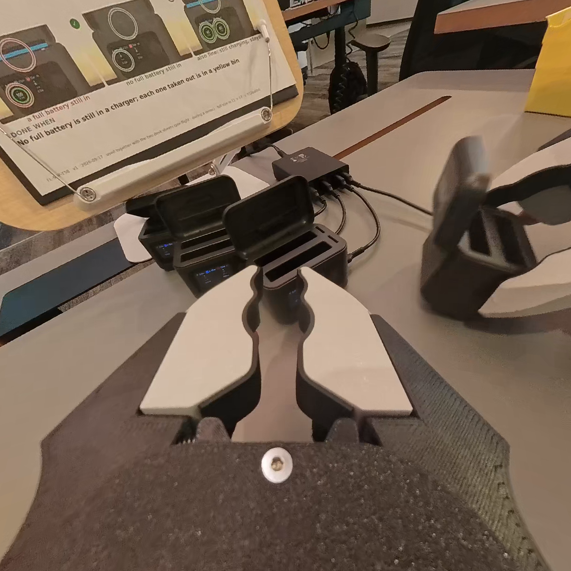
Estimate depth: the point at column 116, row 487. Approximately 45 mm.
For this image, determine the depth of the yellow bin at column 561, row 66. Approximately 332 mm.
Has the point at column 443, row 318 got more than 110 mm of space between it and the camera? Yes.
